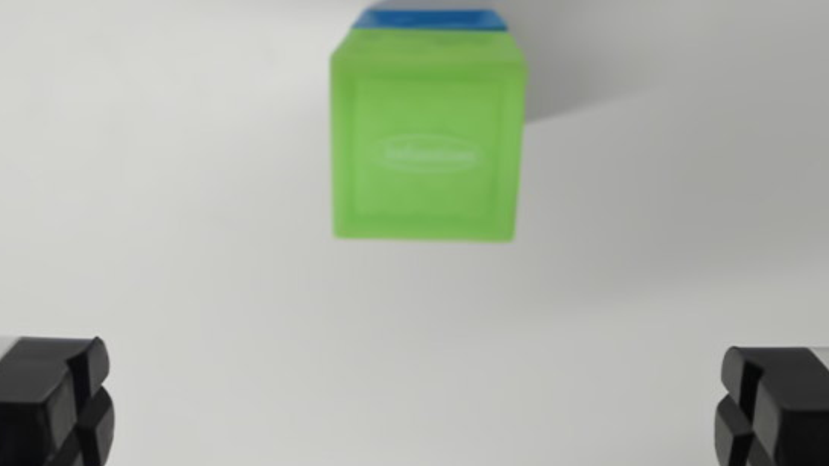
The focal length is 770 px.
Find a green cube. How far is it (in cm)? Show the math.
Location: (427, 82)
Edge pixels: (333, 125), (521, 125)
Size in the image = 521 - 333 = 188 px
Physical size ≈ 5.2 cm
Depth = focal length × physical size / size in the image = 770 × 5.2 / 188 = 21.3 cm
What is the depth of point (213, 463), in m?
0.38
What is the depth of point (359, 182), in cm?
21.9
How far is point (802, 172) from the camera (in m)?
0.33
